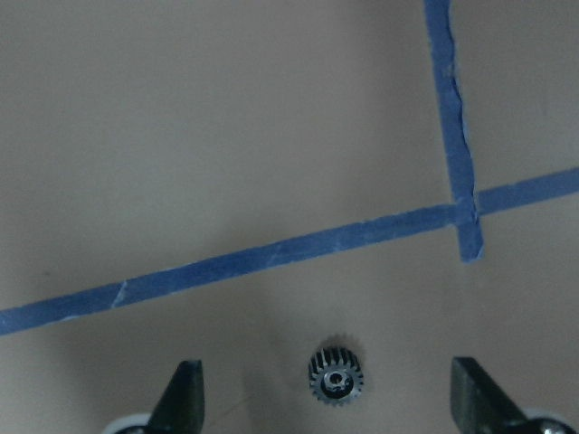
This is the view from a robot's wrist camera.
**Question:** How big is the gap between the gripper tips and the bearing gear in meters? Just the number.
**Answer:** 0.018

